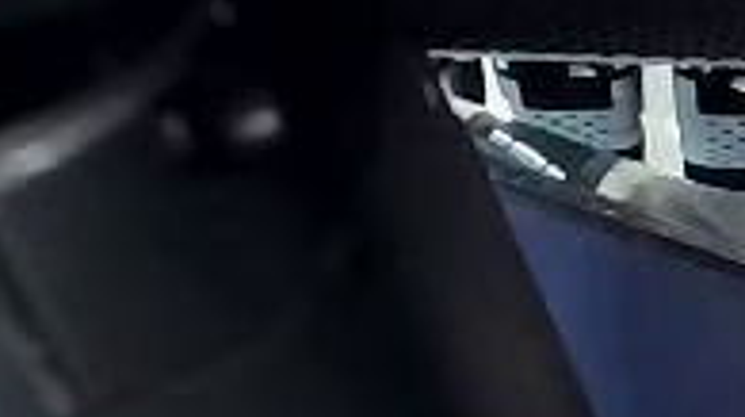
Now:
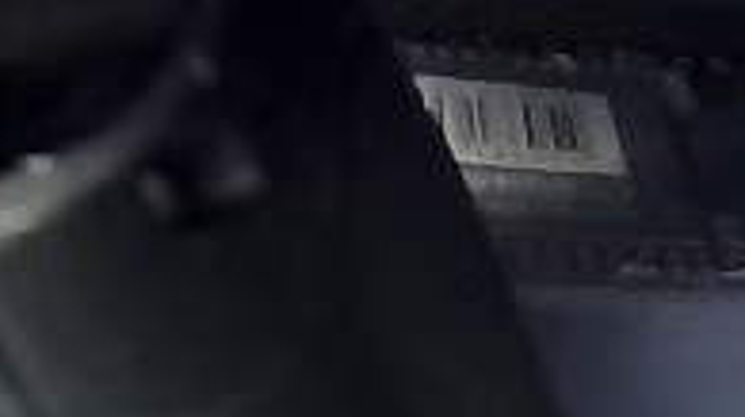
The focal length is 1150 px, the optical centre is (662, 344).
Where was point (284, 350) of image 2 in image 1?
on the gripper
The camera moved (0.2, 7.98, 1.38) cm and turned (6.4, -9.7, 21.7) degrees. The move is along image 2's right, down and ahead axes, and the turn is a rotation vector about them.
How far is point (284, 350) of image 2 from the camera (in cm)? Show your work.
Match in image 1: it moves with the camera, so can't triangulate
Estimated depth ≈ 4.9 cm
